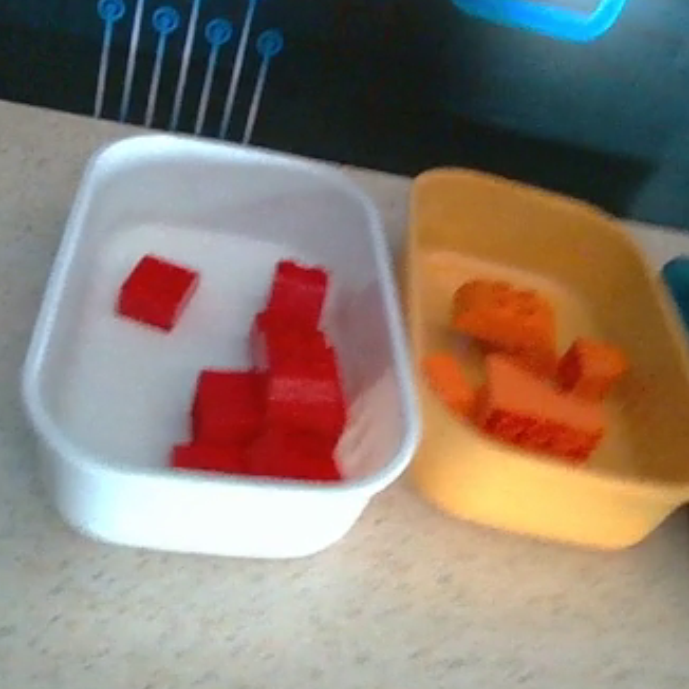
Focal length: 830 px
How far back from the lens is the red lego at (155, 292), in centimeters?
43.9 cm
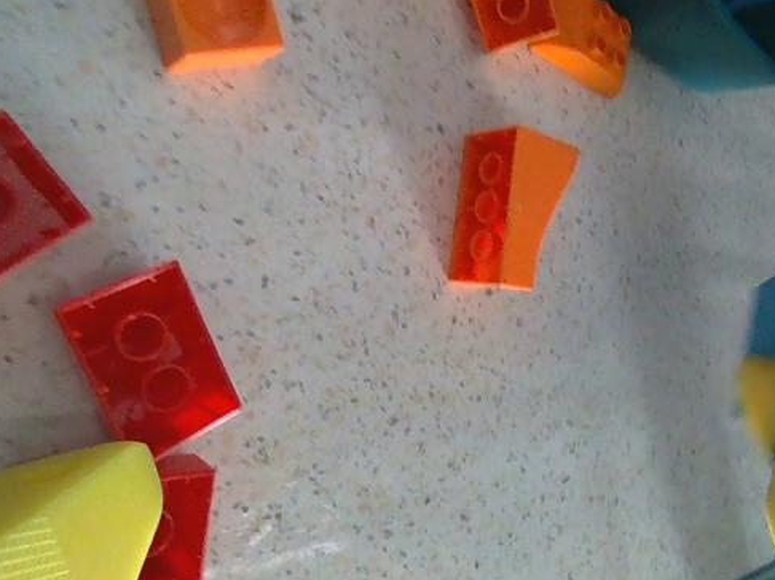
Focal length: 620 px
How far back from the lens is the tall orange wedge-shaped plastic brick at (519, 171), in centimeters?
24.2 cm
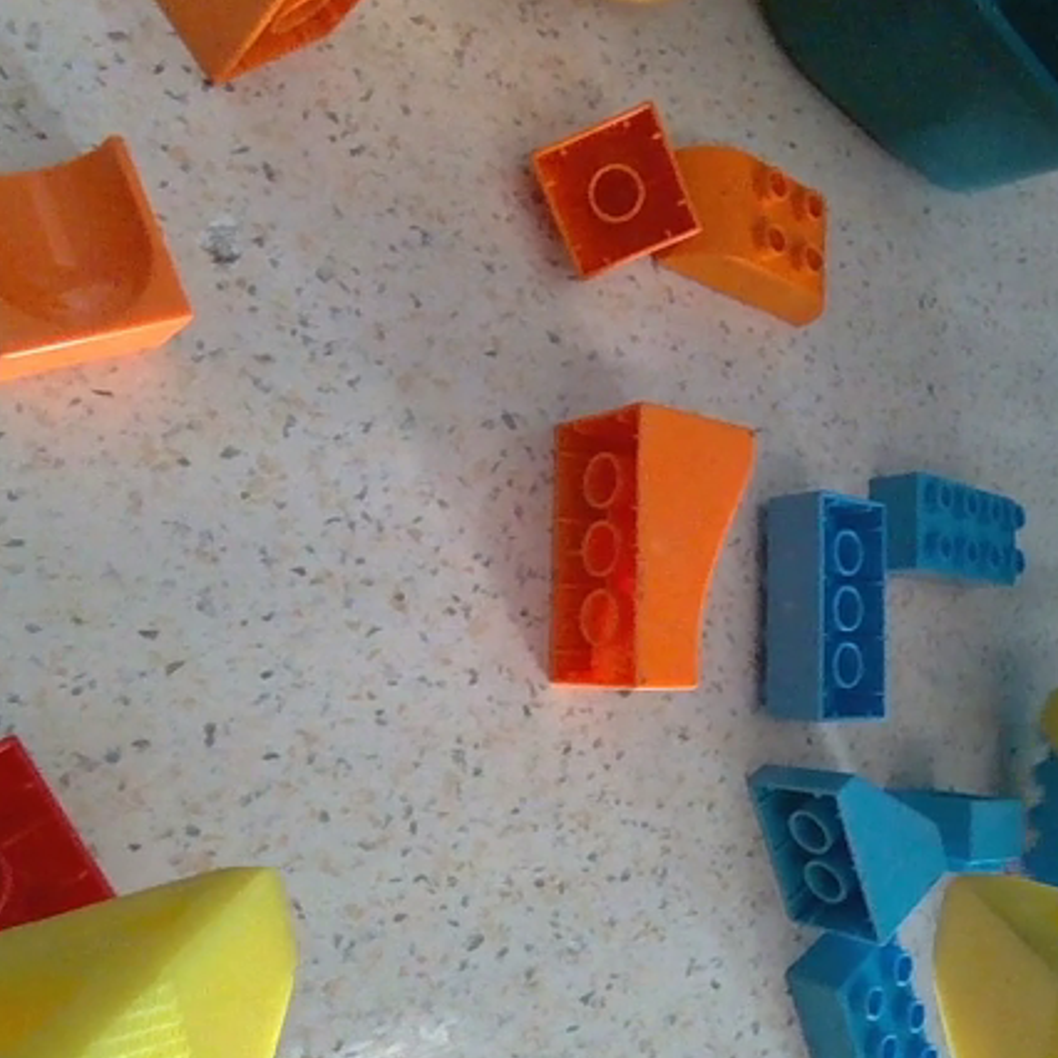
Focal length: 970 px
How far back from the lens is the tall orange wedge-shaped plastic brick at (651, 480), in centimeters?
21.4 cm
